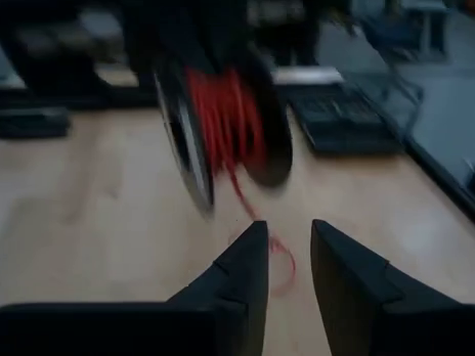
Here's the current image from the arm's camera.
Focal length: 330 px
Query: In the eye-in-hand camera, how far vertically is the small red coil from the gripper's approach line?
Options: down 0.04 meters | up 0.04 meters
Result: up 0.04 meters
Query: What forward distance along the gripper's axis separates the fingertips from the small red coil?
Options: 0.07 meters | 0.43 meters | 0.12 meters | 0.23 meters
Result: 0.07 meters
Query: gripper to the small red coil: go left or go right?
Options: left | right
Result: left
